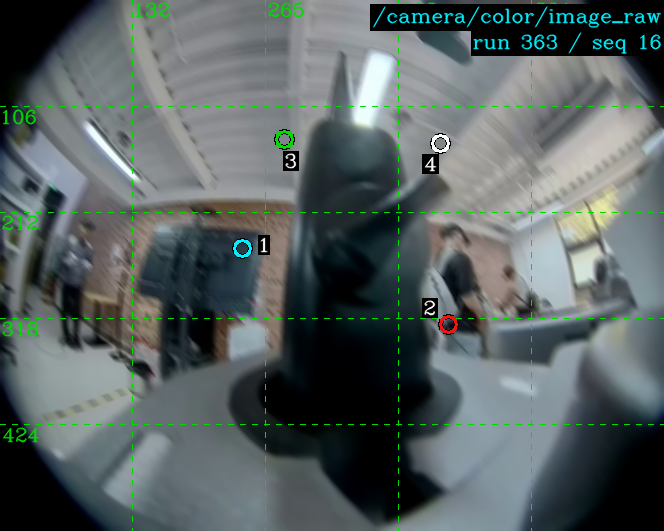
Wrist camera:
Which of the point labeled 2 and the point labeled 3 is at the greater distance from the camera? The point labeled 3.
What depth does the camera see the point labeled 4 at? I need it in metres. 1.22 m.
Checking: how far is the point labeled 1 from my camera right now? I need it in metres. 1.01 m.
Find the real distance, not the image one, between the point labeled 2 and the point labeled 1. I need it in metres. 1.45 m.
